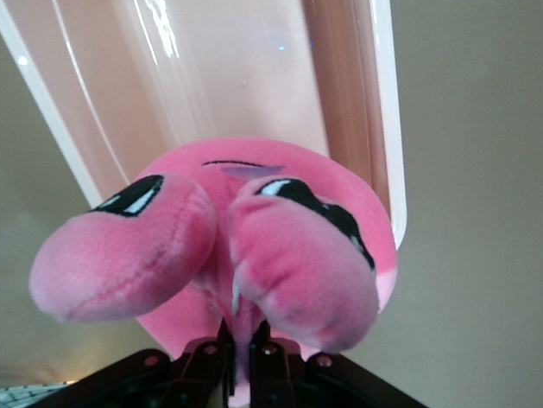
From the viewpoint of this photo, the spot at (209,63) is 0.341 m away.
The distance from the camera to the spot at (502,195) is 0.391 m.
Relative to the camera, the spot at (317,224) sits at a depth of 0.104 m.
Straight-line distance, the spot at (317,224) to the spot at (92,339): 0.562 m.
Given the spot at (92,339) and the spot at (366,57), the farther one from the lens is the spot at (92,339).
